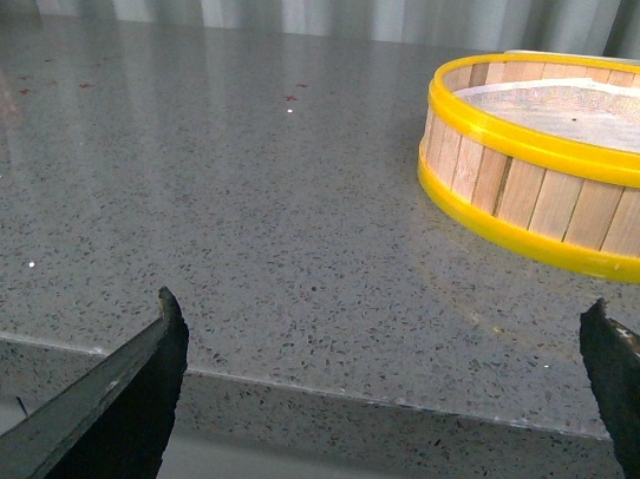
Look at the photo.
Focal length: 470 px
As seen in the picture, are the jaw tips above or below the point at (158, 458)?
In the picture, the jaw tips are above the point at (158, 458).

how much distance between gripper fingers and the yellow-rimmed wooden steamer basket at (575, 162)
It measures 162 millimetres.

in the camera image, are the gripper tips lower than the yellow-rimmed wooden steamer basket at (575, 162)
Yes.

